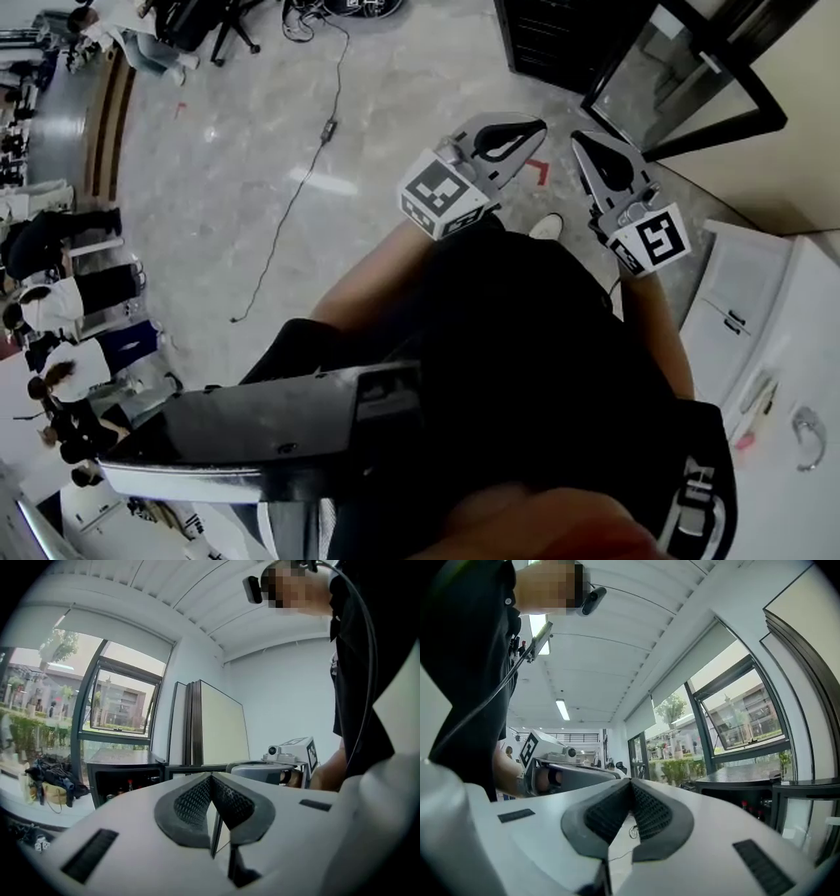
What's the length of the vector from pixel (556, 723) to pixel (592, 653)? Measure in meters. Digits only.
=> 3.08
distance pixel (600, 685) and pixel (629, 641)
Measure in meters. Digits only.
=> 1.19
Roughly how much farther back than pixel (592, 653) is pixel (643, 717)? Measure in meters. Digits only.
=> 1.00
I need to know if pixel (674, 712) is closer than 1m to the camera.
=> no
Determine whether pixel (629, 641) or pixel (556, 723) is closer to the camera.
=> pixel (629, 641)
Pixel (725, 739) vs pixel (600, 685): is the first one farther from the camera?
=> no
